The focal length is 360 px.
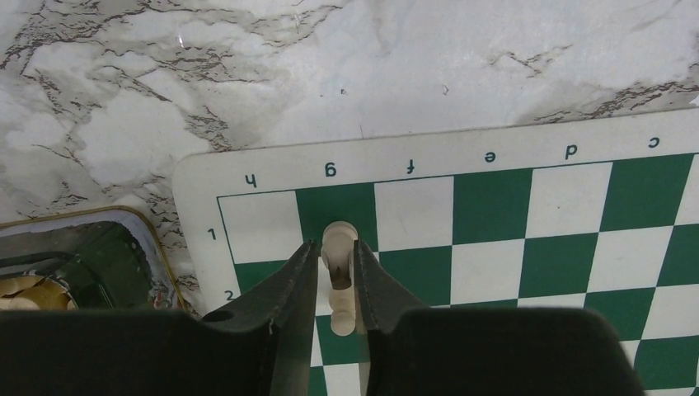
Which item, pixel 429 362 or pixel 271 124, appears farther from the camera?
pixel 271 124

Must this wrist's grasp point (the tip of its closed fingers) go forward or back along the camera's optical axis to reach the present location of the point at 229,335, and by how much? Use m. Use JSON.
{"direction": "back", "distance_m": 0.106}

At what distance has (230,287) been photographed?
189 mm

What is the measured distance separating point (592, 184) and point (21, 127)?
26.2 cm

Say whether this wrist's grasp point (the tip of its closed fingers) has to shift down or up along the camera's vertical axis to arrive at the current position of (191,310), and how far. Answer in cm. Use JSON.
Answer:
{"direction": "down", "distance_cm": 4.1}

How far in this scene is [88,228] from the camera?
151 mm

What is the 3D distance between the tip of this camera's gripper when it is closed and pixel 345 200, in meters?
0.029

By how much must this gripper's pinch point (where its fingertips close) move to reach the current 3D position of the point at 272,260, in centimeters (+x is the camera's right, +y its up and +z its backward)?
(-3.4, -1.1, -3.3)

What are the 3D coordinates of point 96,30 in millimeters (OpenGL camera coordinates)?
(-104, 69, -143)

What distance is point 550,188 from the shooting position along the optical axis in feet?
0.554

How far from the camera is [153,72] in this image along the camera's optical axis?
0.488 ft

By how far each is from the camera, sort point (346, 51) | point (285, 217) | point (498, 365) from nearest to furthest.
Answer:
point (498, 365) < point (346, 51) < point (285, 217)

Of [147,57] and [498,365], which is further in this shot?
[147,57]

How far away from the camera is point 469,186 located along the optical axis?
0.168 m

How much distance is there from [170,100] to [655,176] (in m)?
0.225

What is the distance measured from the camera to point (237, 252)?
180 millimetres

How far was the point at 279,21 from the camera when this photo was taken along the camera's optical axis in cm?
14.2

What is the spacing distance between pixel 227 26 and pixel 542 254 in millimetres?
181

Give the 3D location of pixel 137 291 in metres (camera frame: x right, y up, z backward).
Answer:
(-0.095, -0.039, -0.156)

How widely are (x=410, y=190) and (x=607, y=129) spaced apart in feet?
0.300

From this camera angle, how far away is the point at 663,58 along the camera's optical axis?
0.148m

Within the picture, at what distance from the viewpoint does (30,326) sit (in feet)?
0.109

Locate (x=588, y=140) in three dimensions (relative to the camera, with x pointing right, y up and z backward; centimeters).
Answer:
(10.6, 2.8, -16.0)

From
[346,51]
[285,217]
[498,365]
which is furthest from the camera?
[285,217]

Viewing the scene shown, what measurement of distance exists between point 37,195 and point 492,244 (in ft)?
0.732
